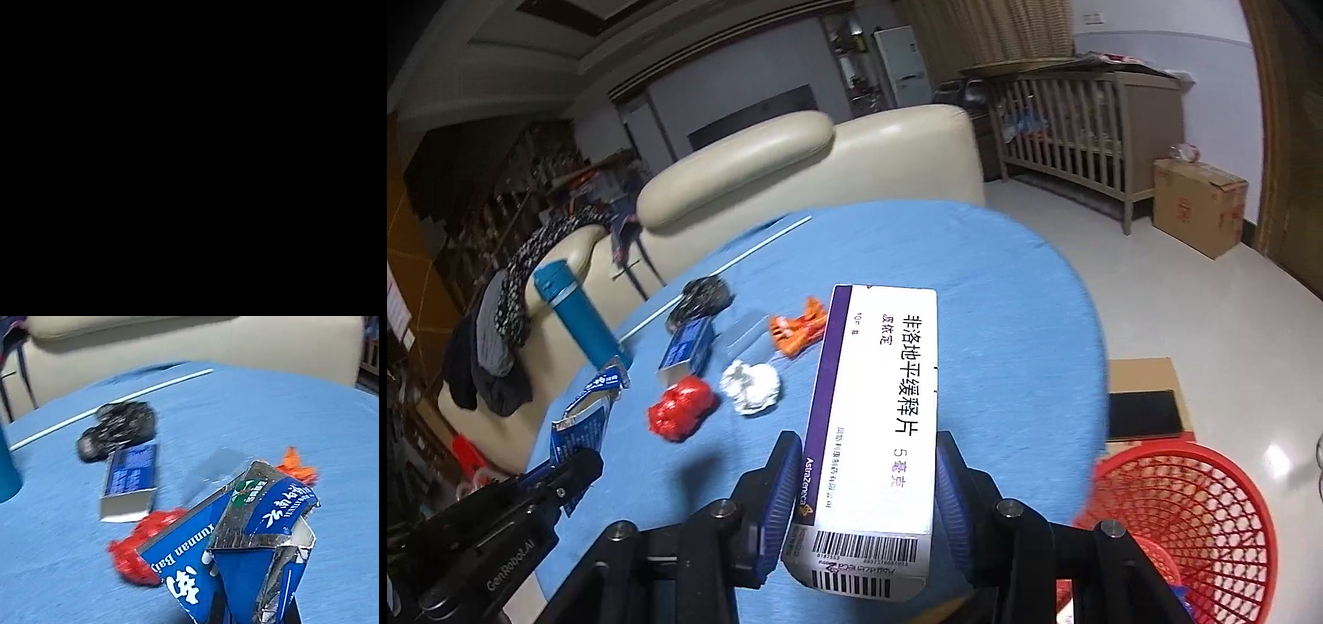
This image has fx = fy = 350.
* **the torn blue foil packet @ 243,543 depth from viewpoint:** 11.2 centimeters
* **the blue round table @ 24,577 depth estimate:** 31.0 centimeters
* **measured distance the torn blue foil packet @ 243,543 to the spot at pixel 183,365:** 76.3 centimeters
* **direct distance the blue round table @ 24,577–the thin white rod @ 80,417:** 37.1 centimeters
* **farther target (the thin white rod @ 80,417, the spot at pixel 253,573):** the thin white rod @ 80,417
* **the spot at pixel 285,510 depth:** 11.2 centimeters
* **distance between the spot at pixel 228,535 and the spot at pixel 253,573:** 1.9 centimeters
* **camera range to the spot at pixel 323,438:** 46.2 centimeters
